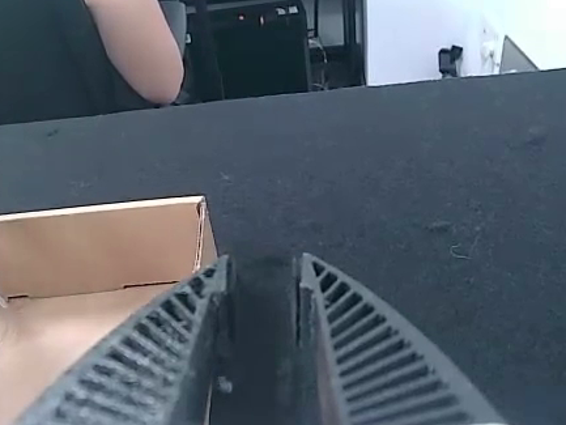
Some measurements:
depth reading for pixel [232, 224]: 0.318 meters
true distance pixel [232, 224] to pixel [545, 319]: 0.157 meters
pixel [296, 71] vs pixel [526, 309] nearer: pixel [526, 309]
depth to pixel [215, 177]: 0.351 meters
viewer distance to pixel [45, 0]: 0.497 meters
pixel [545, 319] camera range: 0.245 meters
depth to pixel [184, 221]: 0.263 meters
